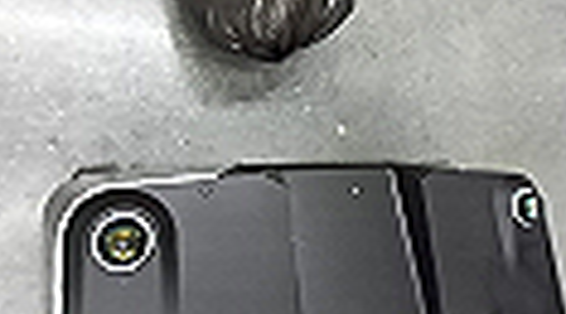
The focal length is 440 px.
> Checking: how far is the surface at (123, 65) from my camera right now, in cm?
73.1 centimetres
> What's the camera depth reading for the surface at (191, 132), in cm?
75.6 centimetres
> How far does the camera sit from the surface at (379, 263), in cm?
57.8 centimetres
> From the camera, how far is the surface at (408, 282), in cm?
58.1 centimetres
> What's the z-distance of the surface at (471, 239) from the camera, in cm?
60.0 centimetres
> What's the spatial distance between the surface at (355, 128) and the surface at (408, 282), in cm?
38.3 centimetres
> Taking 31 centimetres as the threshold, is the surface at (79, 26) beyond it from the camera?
yes
